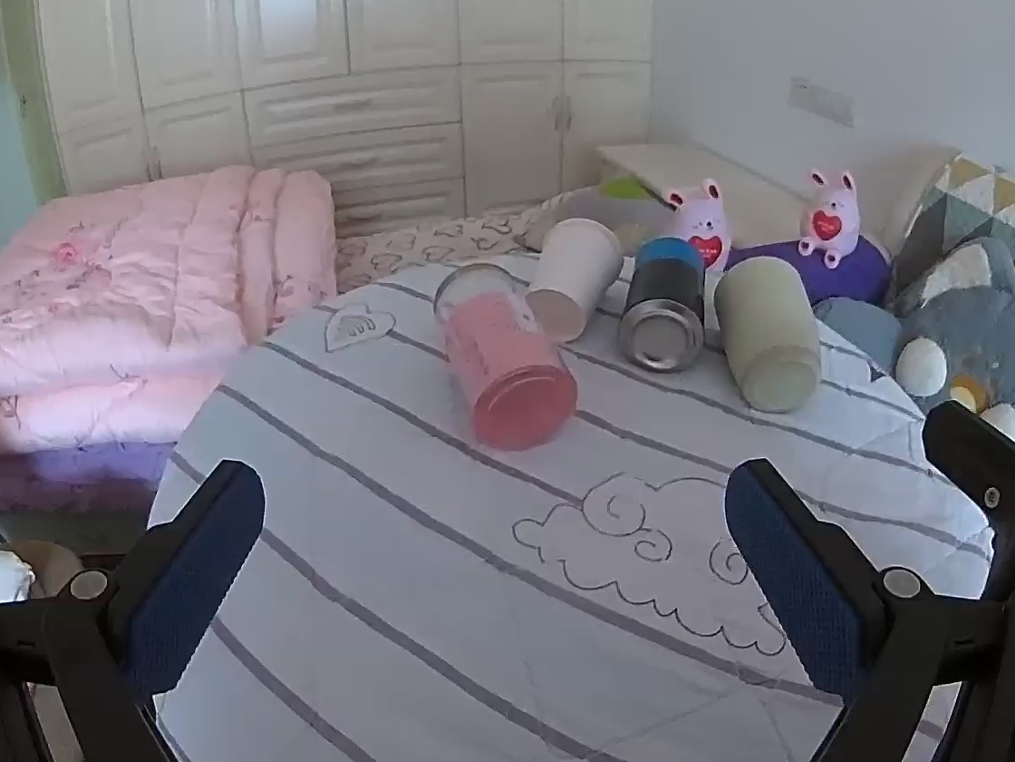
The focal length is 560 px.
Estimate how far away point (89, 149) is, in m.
1.636
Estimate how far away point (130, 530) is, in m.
0.873
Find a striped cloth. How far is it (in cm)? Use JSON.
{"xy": [465, 666], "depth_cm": 21.4}
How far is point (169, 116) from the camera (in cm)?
168.4
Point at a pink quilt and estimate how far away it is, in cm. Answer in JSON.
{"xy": [102, 326], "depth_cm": 73.7}
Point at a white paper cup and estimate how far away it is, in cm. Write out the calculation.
Position in the image: (581, 260)
Opposite edges: (540, 258), (601, 298)
Span in pixels = sqrt((601 - 540)^2 + (298 - 258)^2) = 73 px
True span: about 5.8 cm
Depth = focal length * true span / span in pixels = 560 * 5.8 / 73 = 44.5 cm
